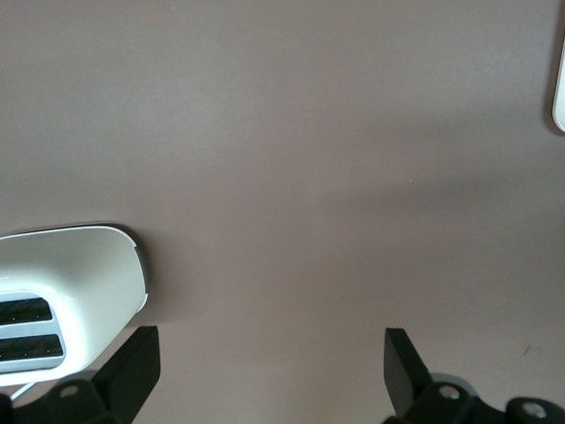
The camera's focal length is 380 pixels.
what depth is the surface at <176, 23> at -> roughly 46.5 centimetres
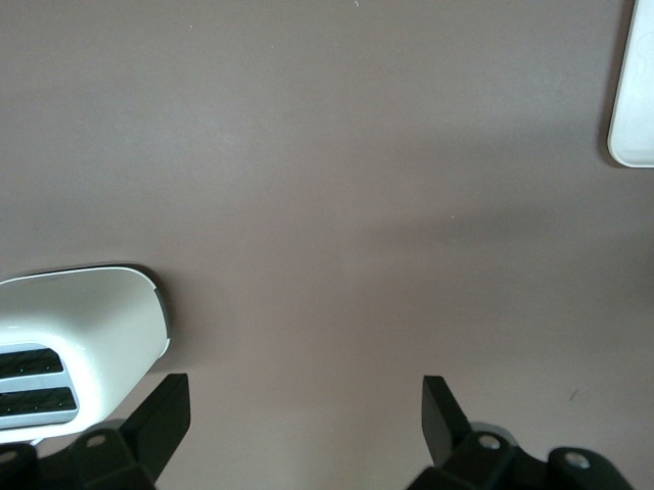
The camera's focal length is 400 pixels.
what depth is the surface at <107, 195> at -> roughly 48.0 centimetres
